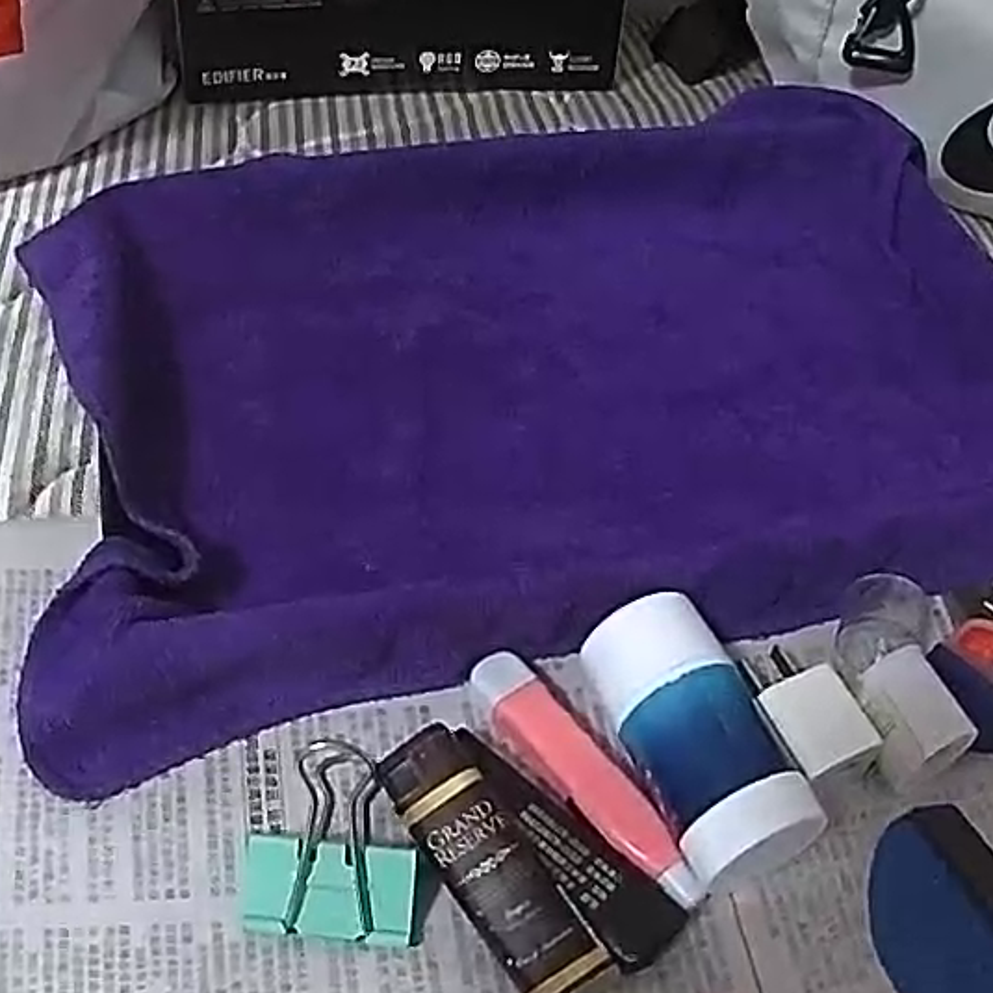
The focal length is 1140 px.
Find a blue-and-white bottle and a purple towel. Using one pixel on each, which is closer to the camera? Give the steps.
Blue-and-white bottle: at (704, 732), depth: about 27.0 cm
Purple towel: at (565, 370), depth: about 39.4 cm
Comparison: 27.0 < 39.4
Closer to the camera: blue-and-white bottle
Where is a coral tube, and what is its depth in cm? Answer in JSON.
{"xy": [574, 769], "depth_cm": 28.8}
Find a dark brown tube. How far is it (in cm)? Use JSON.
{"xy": [509, 862], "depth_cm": 26.4}
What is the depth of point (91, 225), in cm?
39.8
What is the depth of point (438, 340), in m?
0.403
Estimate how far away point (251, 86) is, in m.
0.516
